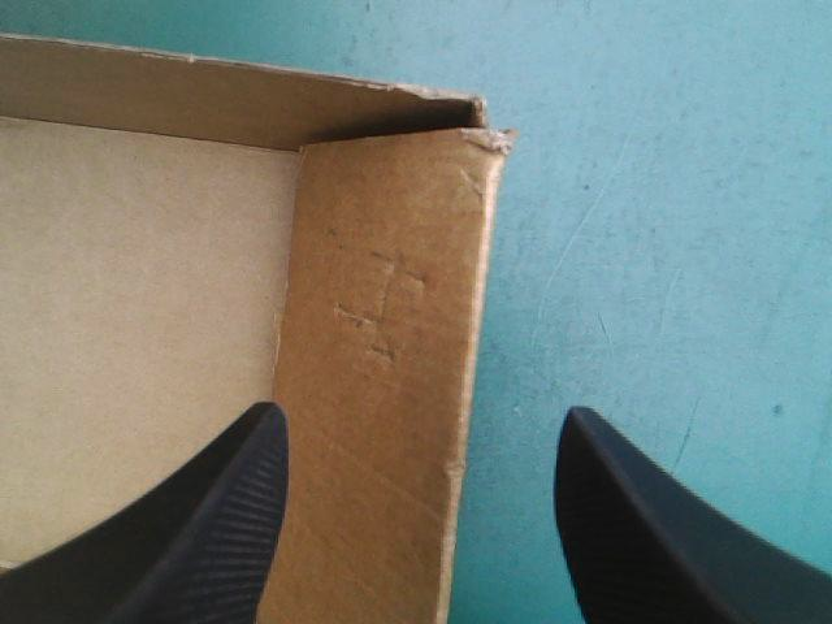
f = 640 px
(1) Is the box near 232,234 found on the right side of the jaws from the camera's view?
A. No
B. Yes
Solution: A
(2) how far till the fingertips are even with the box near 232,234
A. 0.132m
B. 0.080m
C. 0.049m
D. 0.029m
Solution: A
